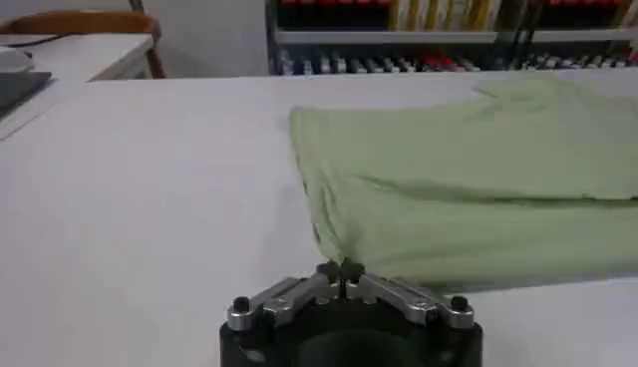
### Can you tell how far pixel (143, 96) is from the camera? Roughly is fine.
~51 centimetres

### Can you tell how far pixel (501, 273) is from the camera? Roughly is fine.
~23 centimetres

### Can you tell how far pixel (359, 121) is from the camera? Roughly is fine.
~43 centimetres

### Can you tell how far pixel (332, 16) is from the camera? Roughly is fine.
~123 centimetres

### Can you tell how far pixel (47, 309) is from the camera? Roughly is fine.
~21 centimetres

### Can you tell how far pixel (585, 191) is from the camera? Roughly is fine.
~31 centimetres

